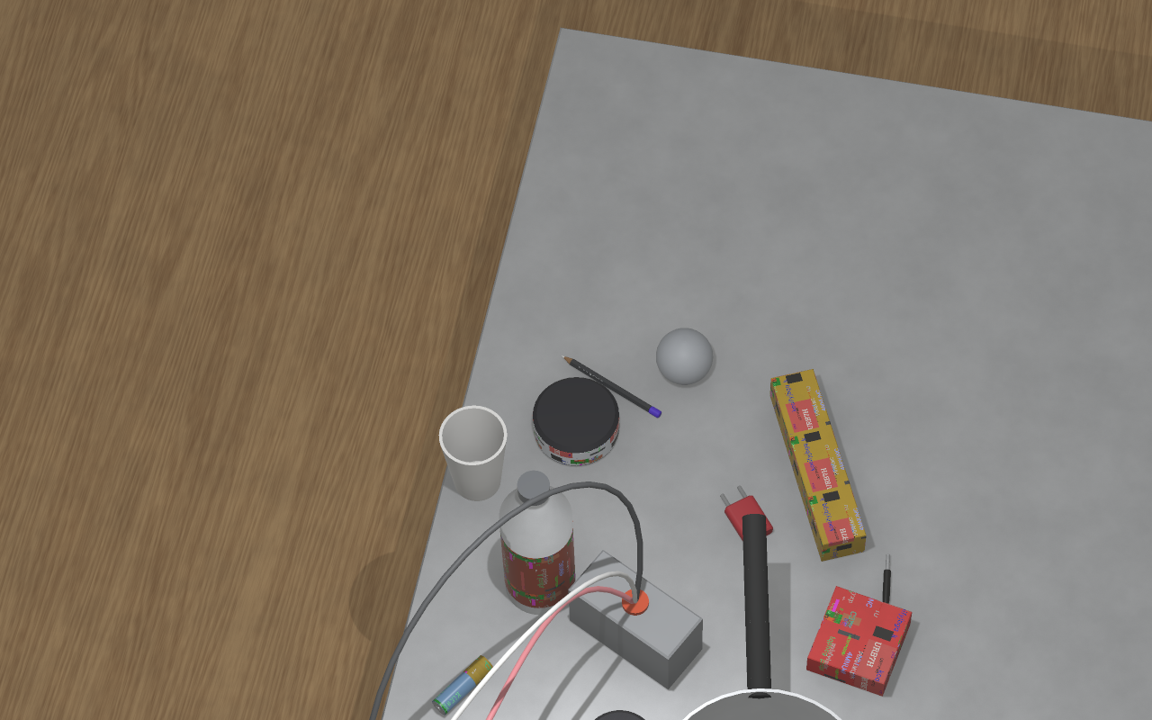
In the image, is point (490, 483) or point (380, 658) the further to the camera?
point (380, 658)

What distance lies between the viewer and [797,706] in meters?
3.103

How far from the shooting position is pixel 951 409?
3.364m

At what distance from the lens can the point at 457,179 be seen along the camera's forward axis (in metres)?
4.396

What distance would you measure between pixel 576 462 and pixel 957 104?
582 mm

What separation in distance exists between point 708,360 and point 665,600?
284 mm

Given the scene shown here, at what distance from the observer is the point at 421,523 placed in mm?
4146

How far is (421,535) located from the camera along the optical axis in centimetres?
413.8

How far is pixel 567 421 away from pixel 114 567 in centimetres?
98.9

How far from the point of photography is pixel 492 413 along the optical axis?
326.8cm

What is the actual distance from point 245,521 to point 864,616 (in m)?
1.153

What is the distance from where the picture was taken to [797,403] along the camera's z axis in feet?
10.922

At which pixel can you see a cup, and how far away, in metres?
[474, 450], 3.328 metres

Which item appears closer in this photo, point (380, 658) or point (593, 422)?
point (593, 422)

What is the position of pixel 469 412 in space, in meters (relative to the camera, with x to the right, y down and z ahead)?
(-0.103, 0.051, 3.276)

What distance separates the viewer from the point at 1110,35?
448.7 centimetres

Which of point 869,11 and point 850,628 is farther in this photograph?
point 869,11

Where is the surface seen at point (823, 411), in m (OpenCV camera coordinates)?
(0.242, 0.051, 3.324)
